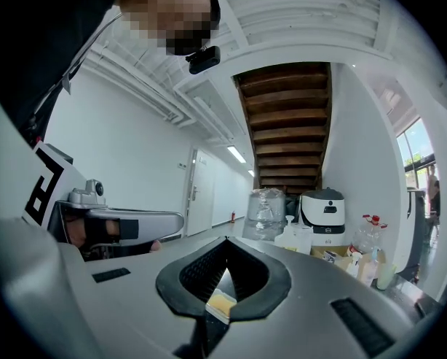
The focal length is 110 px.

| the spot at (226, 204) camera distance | 3.69m |
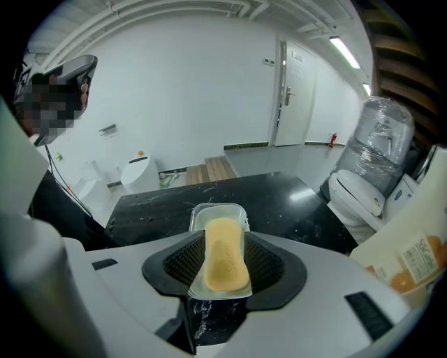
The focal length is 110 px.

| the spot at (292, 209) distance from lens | 0.19m |
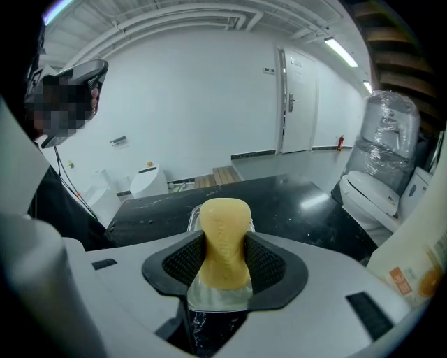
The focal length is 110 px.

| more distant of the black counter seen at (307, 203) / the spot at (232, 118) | the spot at (232, 118) |
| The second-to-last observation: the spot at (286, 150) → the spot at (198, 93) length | 1.82m |
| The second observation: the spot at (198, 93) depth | 1.19m |
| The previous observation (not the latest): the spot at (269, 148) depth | 1.91m |
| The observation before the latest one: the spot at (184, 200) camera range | 0.22m |
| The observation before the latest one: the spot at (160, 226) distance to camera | 0.17m |
